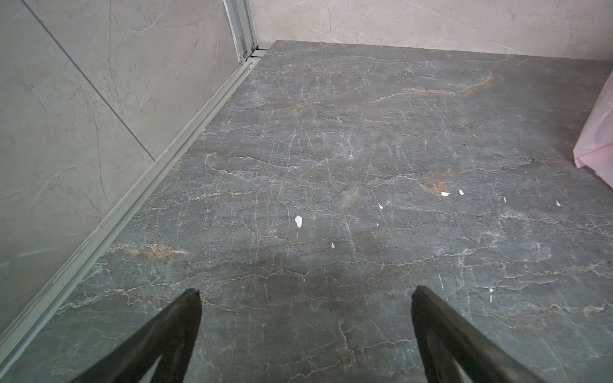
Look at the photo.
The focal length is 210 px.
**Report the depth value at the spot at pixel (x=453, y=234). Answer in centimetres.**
16.7

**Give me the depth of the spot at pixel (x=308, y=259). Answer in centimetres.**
16.3

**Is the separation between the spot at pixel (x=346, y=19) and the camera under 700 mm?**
yes

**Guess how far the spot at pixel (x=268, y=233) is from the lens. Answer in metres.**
0.177

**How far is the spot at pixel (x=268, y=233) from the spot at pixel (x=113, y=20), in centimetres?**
27.0

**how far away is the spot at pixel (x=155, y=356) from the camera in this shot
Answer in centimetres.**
6.9

